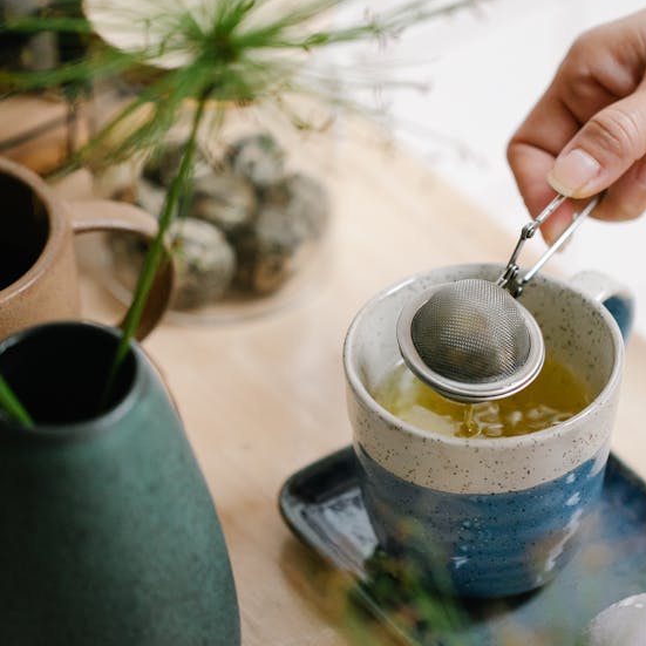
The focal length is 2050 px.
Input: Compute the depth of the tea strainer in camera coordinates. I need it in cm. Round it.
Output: 64 cm.
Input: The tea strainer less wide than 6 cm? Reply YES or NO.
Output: YES.
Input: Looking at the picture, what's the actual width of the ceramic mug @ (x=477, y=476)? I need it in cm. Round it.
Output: 9 cm.
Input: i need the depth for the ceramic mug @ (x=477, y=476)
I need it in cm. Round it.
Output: 61 cm.
